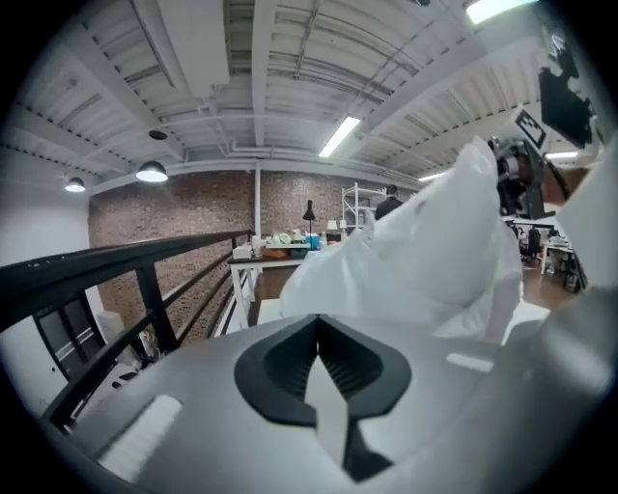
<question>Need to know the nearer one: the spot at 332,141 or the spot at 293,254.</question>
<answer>the spot at 293,254</answer>
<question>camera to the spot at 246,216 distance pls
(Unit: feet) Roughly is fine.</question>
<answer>The depth is 10 feet.</answer>
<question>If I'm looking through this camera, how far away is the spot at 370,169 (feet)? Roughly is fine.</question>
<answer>Approximately 12 feet.</answer>
